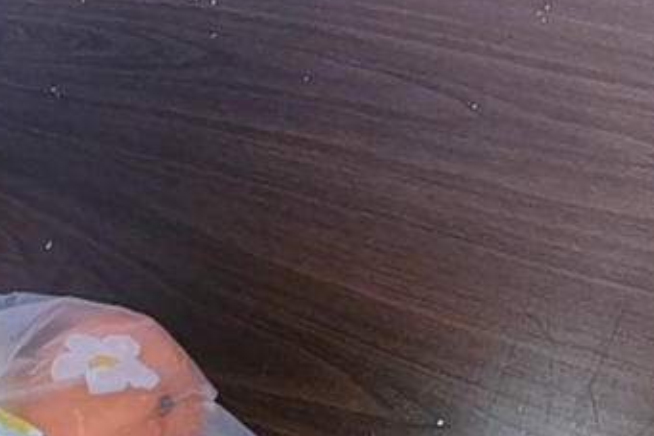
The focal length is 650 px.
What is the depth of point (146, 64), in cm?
50.4
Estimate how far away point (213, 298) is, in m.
0.37
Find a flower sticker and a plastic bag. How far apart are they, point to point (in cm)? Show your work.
Flower sticker: pixel (104, 360), depth: about 23.9 cm
Plastic bag: pixel (71, 411), depth: about 22.4 cm
Offset in the image plane: about 2.0 cm
Depth offset = 23.9 - 22.4 = 1.5 cm
Distance = sqrt(offset in the image plane^2 + depth offset^2) = sqrt(2.0^2 + 1.5^2) = 2.5 cm
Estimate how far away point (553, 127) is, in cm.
35.3
